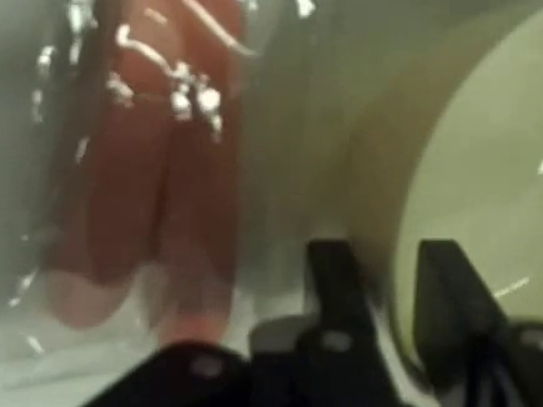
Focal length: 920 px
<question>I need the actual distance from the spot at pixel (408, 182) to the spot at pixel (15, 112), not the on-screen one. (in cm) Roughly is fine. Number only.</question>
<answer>7</answer>
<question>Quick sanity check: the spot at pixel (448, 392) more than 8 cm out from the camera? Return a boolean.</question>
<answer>True</answer>
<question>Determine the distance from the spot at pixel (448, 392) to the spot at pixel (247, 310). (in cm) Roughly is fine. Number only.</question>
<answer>5</answer>
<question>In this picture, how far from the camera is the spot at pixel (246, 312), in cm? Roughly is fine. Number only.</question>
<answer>19</answer>
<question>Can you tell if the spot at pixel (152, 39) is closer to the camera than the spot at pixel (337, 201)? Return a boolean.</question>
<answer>True</answer>
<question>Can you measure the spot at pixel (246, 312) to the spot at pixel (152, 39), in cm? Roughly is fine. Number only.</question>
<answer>6</answer>
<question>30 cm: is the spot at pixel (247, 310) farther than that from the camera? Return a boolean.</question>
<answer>False</answer>
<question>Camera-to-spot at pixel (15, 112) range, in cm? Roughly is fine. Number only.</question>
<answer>15</answer>
